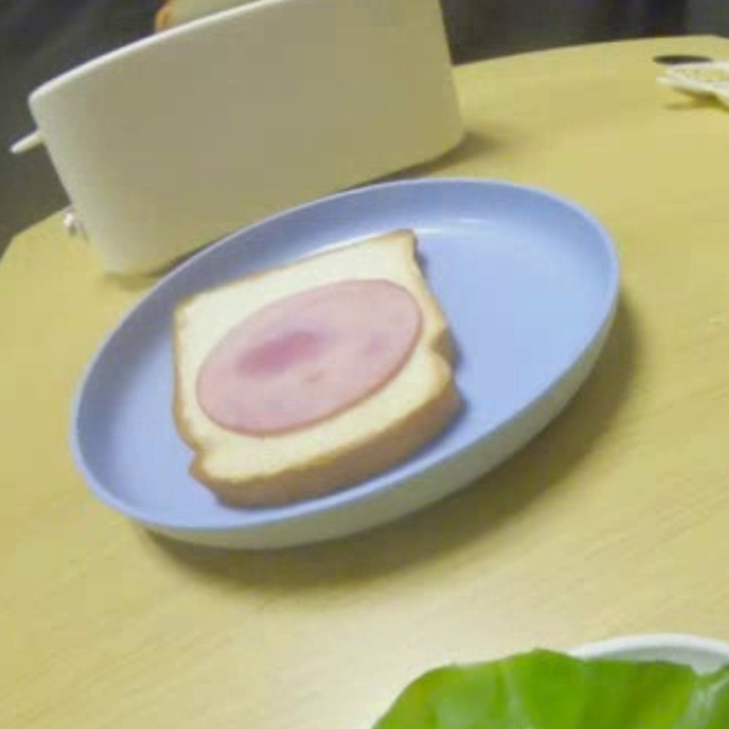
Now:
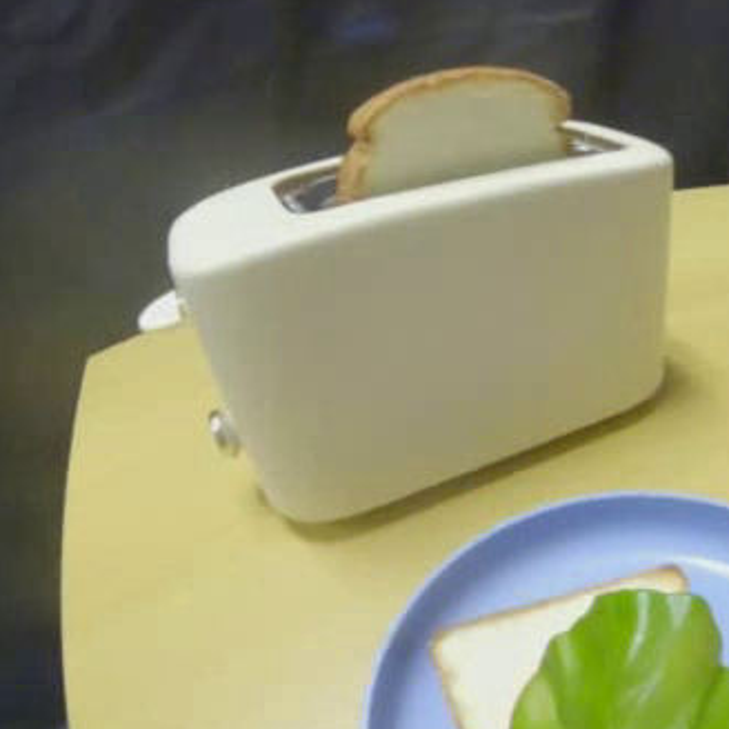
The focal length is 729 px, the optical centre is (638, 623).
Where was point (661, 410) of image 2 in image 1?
[465, 163]
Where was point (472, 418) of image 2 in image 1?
[269, 179]
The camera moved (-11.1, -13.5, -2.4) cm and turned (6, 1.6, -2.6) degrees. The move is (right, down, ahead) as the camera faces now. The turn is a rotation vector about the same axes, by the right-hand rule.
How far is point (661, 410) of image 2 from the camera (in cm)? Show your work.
In image 1: (465, 163)
Lens distortion: too large to triangulate
Estimated depth ≈ 39.2 cm
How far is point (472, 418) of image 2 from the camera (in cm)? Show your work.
In image 1: (269, 179)
Lens distortion: too large to triangulate
Estimated depth ≈ 31.9 cm
